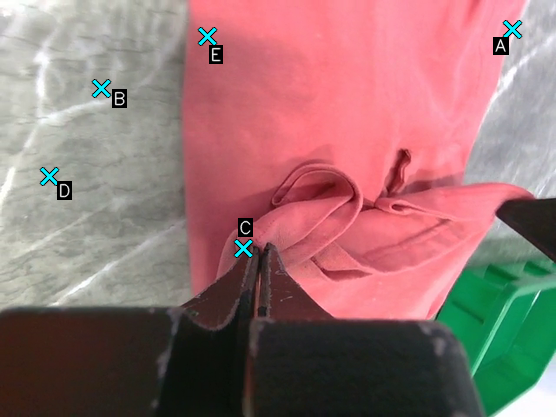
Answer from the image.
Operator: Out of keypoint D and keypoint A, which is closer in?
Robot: Keypoint D is closer to the camera.
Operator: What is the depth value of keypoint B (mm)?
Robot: Close to 138mm.
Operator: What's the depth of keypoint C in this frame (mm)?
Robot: 137mm, roughly.
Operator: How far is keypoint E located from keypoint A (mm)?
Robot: Straight line: 253mm.
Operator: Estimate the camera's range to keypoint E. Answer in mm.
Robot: It's 151mm away.
